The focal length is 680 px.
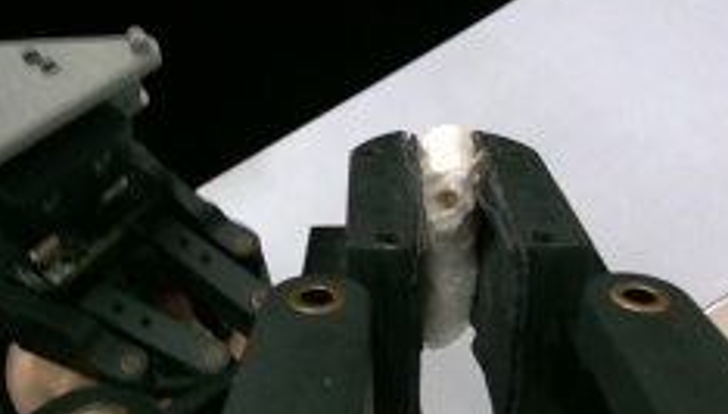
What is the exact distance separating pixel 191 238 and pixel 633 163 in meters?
0.20

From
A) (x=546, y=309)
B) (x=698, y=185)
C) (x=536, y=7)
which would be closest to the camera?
(x=546, y=309)

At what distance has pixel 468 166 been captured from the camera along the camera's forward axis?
99mm

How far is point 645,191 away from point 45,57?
243mm

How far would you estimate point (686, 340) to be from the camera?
6.4 centimetres

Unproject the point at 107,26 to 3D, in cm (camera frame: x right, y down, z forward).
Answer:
(-38.3, -27.0, 99.6)

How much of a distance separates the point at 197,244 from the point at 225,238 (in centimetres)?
1.0

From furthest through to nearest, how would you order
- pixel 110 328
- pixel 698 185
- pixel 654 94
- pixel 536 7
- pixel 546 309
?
pixel 536 7, pixel 654 94, pixel 698 185, pixel 110 328, pixel 546 309

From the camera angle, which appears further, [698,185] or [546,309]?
[698,185]

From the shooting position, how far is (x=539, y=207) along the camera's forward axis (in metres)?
0.08

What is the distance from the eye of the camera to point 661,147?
1.009ft

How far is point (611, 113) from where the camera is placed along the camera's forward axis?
1.128 feet

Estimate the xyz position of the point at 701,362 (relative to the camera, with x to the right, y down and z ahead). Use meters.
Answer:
(0.030, 0.014, 0.061)

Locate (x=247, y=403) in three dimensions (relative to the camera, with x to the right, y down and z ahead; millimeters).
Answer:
(-10, 16, 59)

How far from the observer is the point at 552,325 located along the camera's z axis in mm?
78

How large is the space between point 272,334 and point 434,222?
3.4 centimetres

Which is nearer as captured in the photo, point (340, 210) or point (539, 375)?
point (539, 375)

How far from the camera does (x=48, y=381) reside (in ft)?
0.86

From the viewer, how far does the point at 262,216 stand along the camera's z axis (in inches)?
17.29

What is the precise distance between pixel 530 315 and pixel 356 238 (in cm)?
2.2

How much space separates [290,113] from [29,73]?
917mm

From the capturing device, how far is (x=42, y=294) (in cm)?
23.6

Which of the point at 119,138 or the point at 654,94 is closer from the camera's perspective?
the point at 119,138
